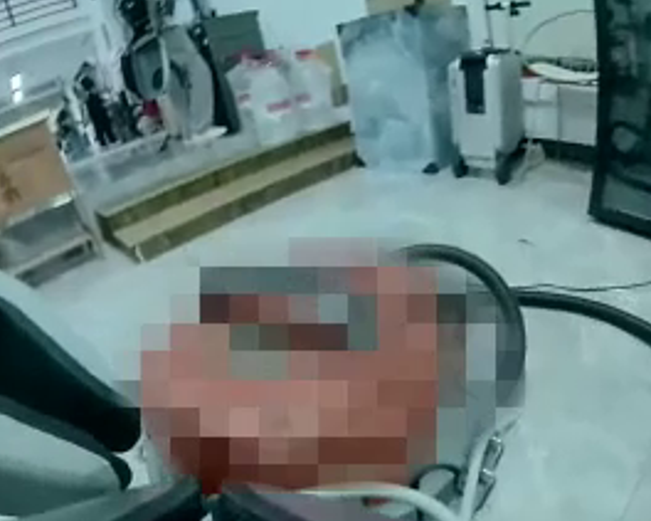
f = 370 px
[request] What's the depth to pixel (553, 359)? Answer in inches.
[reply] Depth: 31.1 in.
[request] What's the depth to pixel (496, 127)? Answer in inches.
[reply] Depth: 64.1 in.
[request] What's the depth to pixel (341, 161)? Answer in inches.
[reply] Depth: 89.6 in.
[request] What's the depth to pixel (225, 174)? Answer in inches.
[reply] Depth: 83.1 in.
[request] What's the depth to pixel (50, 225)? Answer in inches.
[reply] Depth: 65.7 in.
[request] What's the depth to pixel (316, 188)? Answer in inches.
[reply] Depth: 80.9 in.
